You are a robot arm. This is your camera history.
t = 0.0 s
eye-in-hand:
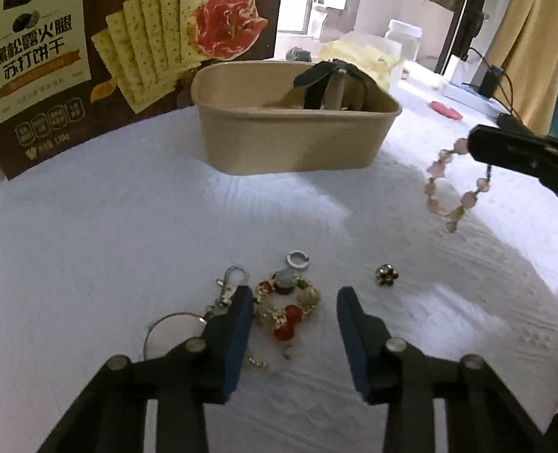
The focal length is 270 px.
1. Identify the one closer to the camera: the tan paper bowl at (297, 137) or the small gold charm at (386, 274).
small gold charm
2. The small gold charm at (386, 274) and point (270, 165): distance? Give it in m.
0.110
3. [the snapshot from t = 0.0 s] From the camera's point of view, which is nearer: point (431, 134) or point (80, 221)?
point (80, 221)
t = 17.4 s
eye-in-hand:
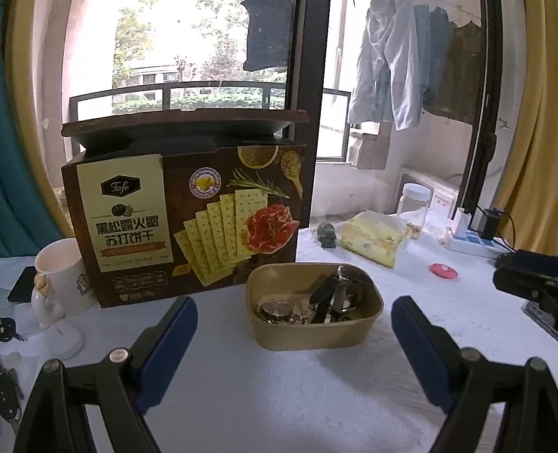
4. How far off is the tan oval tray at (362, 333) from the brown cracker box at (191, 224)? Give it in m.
0.251
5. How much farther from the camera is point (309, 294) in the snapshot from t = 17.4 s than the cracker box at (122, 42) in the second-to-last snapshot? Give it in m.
0.220
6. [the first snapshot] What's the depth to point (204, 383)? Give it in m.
0.066
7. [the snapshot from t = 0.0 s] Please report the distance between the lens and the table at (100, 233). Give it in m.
0.148
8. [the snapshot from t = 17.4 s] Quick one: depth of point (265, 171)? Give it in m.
0.345
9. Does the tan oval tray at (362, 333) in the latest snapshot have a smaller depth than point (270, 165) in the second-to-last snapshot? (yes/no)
No.
